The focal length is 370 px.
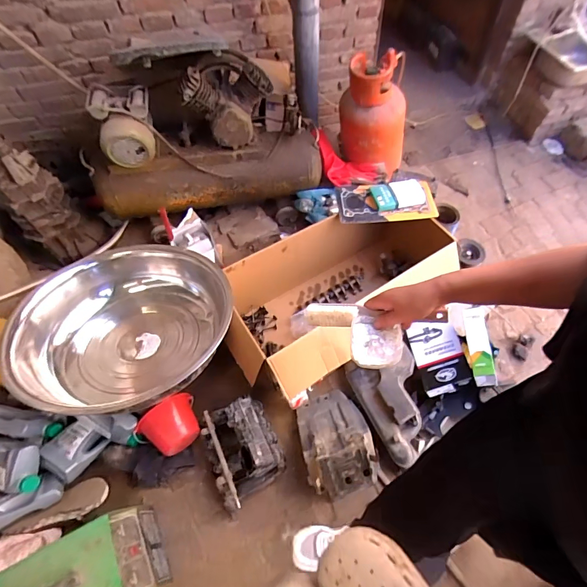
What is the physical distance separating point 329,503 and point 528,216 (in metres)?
1.670

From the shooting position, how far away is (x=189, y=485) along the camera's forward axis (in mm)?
1274

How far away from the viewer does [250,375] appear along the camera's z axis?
124.8 centimetres

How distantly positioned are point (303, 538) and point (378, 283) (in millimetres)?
976

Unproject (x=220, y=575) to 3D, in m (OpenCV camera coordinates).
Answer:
(-0.204, 0.833, 1.174)

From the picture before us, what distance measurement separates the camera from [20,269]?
4.938 feet

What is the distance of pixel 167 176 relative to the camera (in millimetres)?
1549

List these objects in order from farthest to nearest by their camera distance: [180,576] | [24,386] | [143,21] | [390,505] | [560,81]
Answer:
1. [560,81]
2. [143,21]
3. [180,576]
4. [24,386]
5. [390,505]

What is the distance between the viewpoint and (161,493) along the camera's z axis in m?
1.311

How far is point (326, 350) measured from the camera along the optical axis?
1243 millimetres

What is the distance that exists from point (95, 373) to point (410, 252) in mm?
1291

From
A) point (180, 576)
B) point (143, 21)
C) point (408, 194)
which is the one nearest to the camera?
point (180, 576)

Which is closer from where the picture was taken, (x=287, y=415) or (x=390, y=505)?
(x=390, y=505)

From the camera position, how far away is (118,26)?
1589 mm

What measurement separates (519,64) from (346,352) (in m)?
2.080

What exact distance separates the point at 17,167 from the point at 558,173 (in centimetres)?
254.3

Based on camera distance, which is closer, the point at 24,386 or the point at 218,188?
the point at 24,386

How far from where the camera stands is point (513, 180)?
193.6 cm

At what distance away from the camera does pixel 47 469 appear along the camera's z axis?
4.176 feet

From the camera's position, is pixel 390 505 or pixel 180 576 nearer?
pixel 390 505

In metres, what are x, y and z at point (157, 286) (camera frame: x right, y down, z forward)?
(-0.465, -0.030, 1.390)

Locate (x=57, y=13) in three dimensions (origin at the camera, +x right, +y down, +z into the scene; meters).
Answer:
(-0.870, -1.057, 1.496)

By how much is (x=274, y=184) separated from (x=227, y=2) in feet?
2.636
